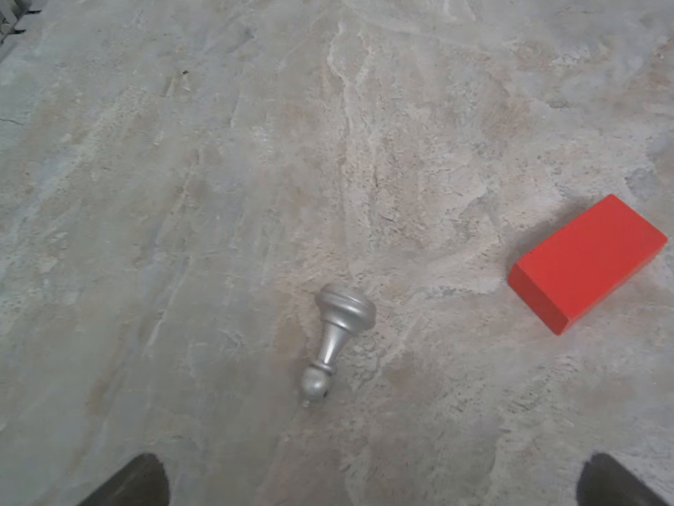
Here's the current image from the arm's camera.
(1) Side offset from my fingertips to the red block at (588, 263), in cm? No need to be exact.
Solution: right: 8 cm
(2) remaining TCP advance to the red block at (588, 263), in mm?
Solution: 83 mm
